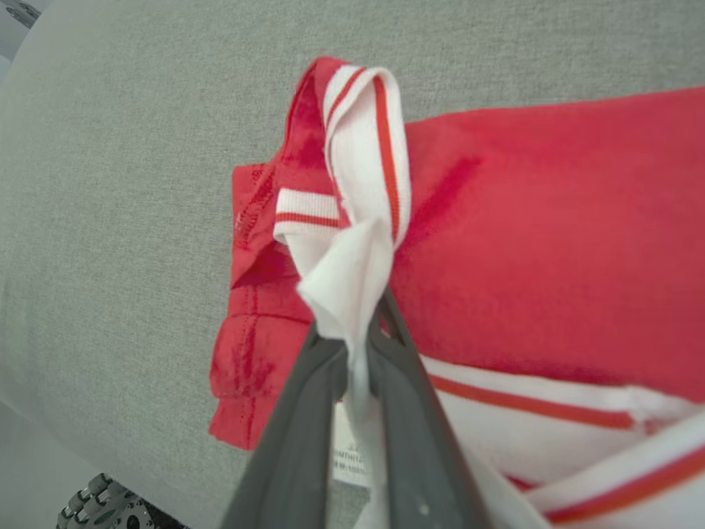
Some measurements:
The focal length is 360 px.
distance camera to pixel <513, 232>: 12.9cm.
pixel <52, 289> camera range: 25.4cm.
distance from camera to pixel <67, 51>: 33.4cm.
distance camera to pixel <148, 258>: 21.8cm.
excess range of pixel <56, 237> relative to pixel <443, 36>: 8.5cm.
